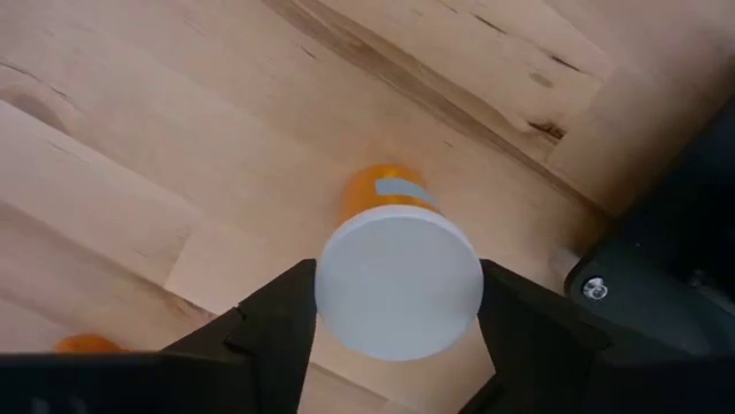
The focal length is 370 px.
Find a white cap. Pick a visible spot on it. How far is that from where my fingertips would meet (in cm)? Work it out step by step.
Where the fingertips would meet: pixel (400, 272), depth ≈ 10.9 cm
White cap: pixel (399, 270), depth ≈ 9.3 cm
Forward = object depth - fingertip depth = 9.3 - 10.9 = -1.6 cm
Right of the fingertips ≈ -0.2 cm
Down from the fingertips ≈ -0.3 cm
Total distance = √(forward² + right² + down²) = √((-1.6)² + (-0.2)² + (-0.3)²) = 1.6 cm
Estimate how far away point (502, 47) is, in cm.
13.9
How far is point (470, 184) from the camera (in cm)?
15.7
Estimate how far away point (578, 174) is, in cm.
15.6
